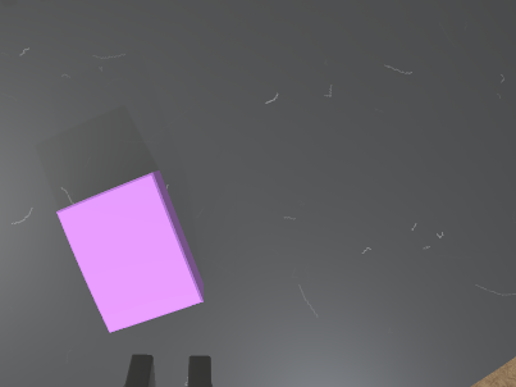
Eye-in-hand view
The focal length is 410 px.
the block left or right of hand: left
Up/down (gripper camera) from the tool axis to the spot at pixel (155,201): up
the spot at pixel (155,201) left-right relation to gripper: left
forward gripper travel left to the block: 9.0 cm
